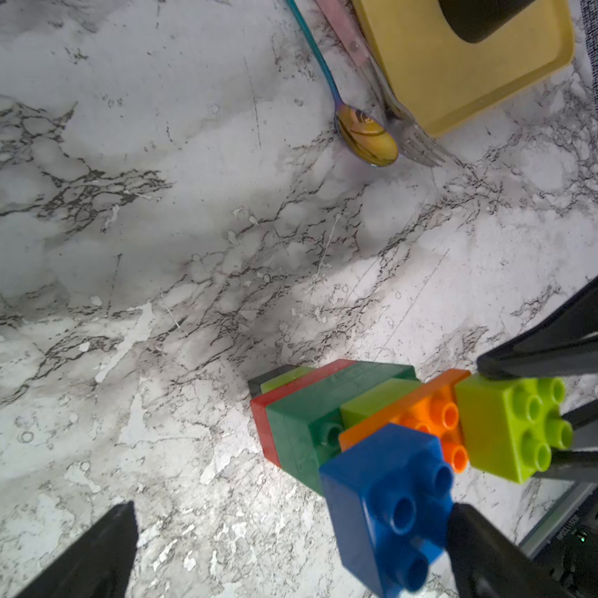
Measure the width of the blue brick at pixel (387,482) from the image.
3.0 centimeters
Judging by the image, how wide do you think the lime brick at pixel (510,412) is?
3.4 centimeters
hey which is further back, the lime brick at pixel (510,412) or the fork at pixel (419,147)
The fork
